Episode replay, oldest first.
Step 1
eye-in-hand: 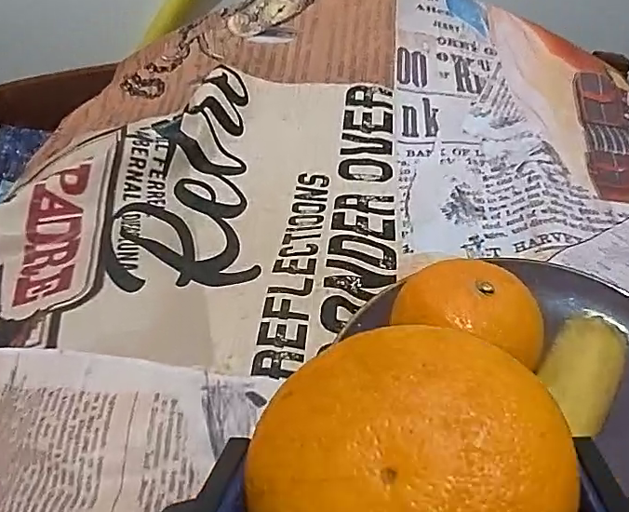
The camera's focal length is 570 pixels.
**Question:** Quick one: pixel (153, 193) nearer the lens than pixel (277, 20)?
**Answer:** Yes.

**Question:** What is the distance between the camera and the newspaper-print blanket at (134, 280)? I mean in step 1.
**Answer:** Around 30.2 centimetres.

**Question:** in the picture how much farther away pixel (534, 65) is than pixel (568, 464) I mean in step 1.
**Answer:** Around 46.8 centimetres.

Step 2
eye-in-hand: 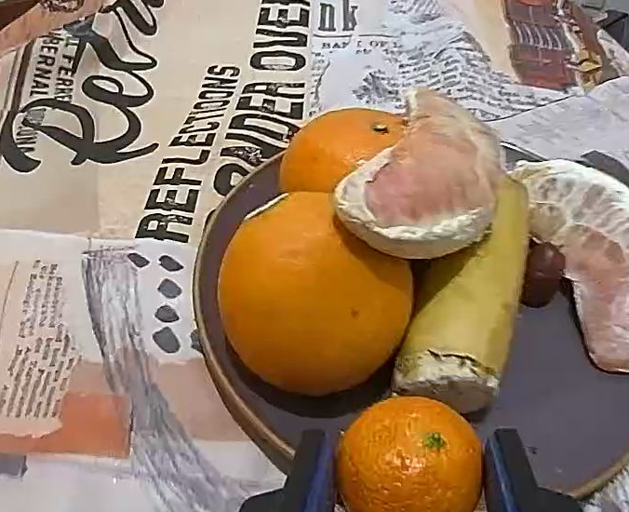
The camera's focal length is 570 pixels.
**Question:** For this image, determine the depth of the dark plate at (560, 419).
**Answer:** Around 18.7 centimetres.

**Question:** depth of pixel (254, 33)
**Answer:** Around 43.0 centimetres.

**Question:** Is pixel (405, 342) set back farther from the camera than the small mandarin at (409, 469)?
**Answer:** Yes.

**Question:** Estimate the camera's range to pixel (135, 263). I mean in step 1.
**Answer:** Around 31.3 centimetres.

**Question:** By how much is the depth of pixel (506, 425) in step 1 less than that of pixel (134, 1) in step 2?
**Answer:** 33.0 centimetres.

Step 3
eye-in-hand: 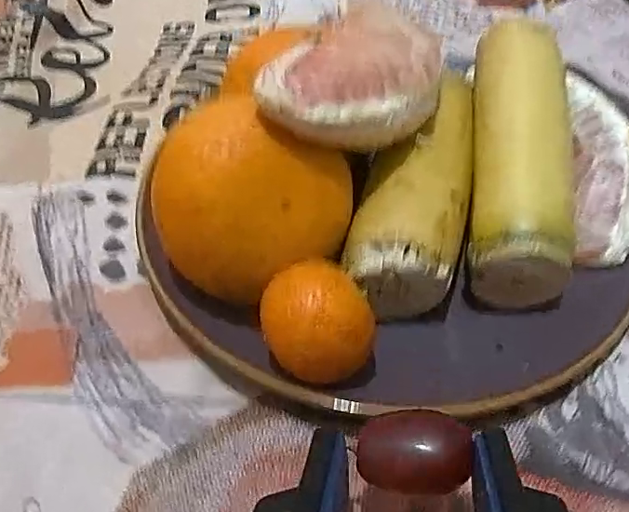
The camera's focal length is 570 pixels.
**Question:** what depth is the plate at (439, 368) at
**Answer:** Around 16.8 centimetres.

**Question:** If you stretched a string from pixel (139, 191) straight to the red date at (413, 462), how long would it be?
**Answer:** Around 14.7 centimetres.

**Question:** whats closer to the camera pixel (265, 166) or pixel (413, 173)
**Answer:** Pixel (265, 166).

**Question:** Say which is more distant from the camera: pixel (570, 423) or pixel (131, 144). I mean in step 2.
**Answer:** Pixel (131, 144).

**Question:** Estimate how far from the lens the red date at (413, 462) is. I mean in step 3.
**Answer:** Around 11.2 centimetres.

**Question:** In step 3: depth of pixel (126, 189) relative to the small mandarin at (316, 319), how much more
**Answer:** Around 7.8 centimetres.

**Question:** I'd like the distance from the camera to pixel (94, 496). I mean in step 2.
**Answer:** Around 15.9 centimetres.

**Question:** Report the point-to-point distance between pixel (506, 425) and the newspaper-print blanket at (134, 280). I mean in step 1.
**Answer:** Around 25.2 centimetres.

